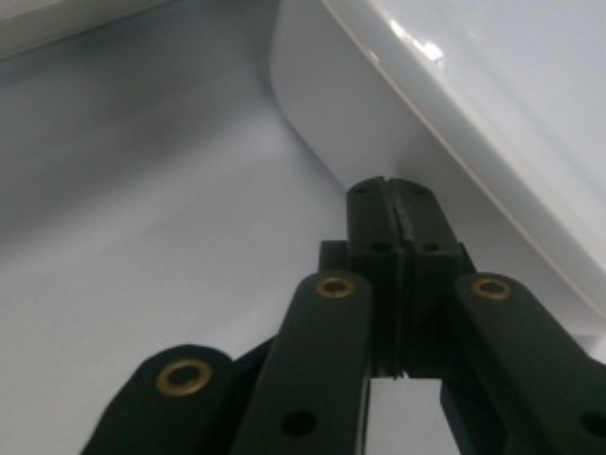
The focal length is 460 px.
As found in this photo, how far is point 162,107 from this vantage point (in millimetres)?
130

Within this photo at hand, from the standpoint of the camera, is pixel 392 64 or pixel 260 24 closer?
pixel 392 64

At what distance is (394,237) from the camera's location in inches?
3.33

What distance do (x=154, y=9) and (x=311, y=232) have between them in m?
0.078

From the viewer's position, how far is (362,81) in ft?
0.299

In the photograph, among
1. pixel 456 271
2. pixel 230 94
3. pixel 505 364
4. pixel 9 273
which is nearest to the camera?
pixel 505 364

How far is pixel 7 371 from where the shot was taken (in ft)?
0.346

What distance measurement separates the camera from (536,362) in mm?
58

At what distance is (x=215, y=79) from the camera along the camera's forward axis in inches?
5.36

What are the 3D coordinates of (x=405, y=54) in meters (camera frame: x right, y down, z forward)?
(0.019, -0.032, 0.083)

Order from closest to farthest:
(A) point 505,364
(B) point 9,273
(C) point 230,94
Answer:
(A) point 505,364 < (B) point 9,273 < (C) point 230,94

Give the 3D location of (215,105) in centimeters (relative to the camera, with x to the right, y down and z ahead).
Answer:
(-2.4, -3.5, 13.4)

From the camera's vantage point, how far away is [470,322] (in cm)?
6.8

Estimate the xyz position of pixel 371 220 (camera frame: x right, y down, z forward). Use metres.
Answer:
(0.014, -0.001, 0.091)

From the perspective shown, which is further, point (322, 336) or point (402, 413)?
point (402, 413)

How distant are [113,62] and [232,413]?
0.106 metres

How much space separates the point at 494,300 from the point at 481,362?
0.039 feet

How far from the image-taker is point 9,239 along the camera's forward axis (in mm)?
113

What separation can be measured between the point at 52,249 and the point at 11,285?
0.036 ft

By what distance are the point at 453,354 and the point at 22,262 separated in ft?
0.318

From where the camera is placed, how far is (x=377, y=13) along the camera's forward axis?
3.10 inches

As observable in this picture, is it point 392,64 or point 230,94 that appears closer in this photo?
point 392,64

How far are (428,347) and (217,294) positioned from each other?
2.30 inches
